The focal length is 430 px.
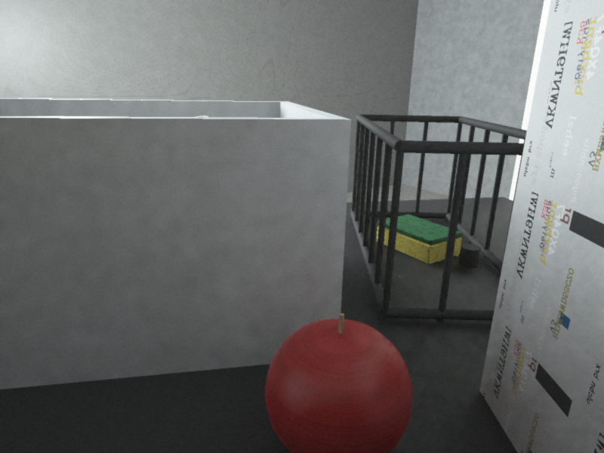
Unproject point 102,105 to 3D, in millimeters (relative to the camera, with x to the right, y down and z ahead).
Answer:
(-214, -130, 459)

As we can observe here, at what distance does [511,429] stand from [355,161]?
433mm

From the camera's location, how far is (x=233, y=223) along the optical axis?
267 mm

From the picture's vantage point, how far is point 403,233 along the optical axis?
19.75 inches

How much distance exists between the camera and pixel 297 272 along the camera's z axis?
0.286 meters

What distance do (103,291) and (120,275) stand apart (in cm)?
1.5

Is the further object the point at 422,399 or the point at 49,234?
the point at 422,399

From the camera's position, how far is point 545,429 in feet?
0.684

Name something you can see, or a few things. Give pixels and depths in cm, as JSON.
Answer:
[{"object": "cap", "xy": [469, 255], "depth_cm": 46.9}, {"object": "sponge", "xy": [421, 238], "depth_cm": 48.0}]

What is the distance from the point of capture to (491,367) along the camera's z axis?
264 mm

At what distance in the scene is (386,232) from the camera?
0.526 m

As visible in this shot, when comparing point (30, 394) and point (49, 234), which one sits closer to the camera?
point (49, 234)

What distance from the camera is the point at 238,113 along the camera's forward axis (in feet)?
1.595

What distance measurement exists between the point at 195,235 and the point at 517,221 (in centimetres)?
18.8

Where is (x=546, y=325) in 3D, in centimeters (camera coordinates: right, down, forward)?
(11.9, 4.8, 20.9)

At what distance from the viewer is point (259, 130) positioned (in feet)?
0.827

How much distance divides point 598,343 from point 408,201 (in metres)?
0.576
